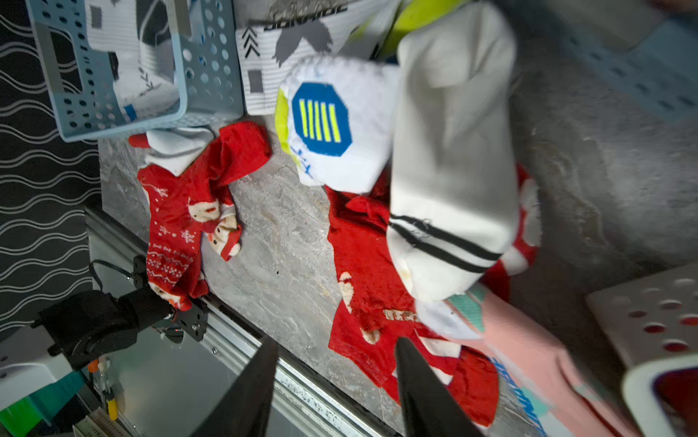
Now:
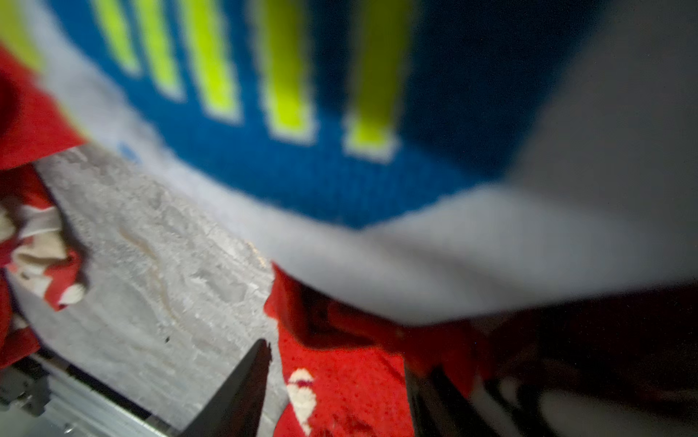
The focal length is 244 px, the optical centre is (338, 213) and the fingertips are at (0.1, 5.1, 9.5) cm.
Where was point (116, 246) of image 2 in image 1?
[258, 220]
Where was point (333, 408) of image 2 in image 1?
[362, 293]
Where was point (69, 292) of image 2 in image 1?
[233, 248]
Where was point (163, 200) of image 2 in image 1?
[282, 193]
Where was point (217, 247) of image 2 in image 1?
[305, 213]
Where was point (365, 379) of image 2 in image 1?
[375, 269]
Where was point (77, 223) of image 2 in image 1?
[242, 211]
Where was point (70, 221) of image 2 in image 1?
[239, 211]
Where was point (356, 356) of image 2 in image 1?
[369, 257]
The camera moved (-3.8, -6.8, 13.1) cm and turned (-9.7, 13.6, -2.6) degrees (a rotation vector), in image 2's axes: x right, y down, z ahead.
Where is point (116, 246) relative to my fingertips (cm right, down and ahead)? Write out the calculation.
Match in image 1: (258, 220)
Lens distortion: small
With the camera's turn undone = (258, 220) rotated by (9.7, -13.6, 2.6) degrees = (186, 171)
Shift in y = 171 - 246 = -75 px
Pixels from centre = 171 - 213 = -42 px
Depth = (focal length * move down - pixels from centre * move ahead) / shift = (244 * (-6.8) - (-42) * 13.1) / (-75) = (-1659.2 - (-550.2)) / (-75) = -1109 / (-75) = 14.8 cm
Right of the camera ≈ -13.5 cm
Down from the camera ≈ 1.8 cm
Offset = (right, down, depth) - fingertips = (-13.5, 1.8, 14.8) - (0.1, 5.1, 9.5) = (-13.6, -3.3, 5.3) cm
Would the fingertips close on that exact spot? no
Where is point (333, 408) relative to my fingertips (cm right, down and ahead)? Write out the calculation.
Match in image 1: (362, 293)
Lens distortion: small
With the camera's turn undone = (362, 293) rotated by (9.7, -13.6, 2.6) degrees = (301, 249)
Shift in y = 249 - 408 = -159 px
Pixels from centre = 249 - 213 = 36 px
Depth = (focal length * move down - pixels from centre * move ahead) / shift = (244 * (-6.8) - 36 * 13.1) / (-159) = (-1659.2 - 471.6) / (-159) = -2130.8 / (-159) = 13.4 cm
Right of the camera ≈ -0.3 cm
Down from the camera ≈ 9.9 cm
Offset = (right, down, depth) - fingertips = (-0.3, 9.9, 13.4) - (0.1, 5.1, 9.5) = (-0.4, 4.8, 3.9) cm
Would the fingertips close on that exact spot? no
